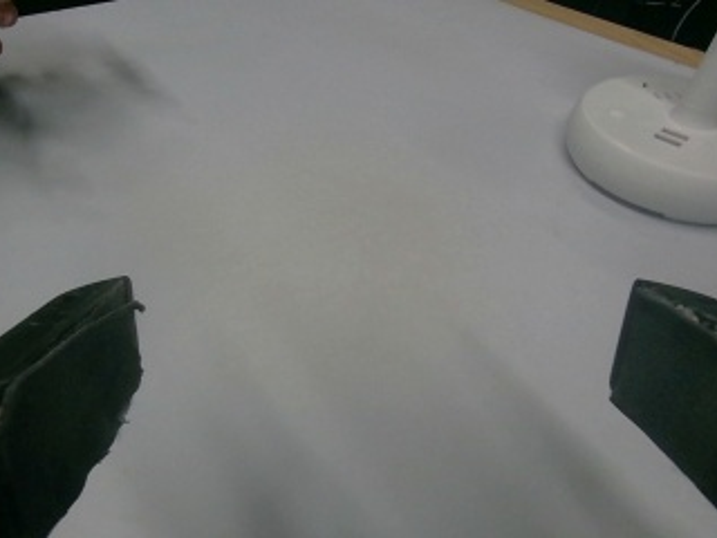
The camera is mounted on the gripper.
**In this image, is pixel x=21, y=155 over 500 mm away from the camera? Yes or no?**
No.

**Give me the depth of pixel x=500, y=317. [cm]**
21.2 cm.

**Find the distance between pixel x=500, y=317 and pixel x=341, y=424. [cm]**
8.4 cm.

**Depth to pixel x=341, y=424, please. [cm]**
17.4 cm.

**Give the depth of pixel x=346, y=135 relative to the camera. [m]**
0.308 m.

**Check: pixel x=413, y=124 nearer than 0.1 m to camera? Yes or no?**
No.

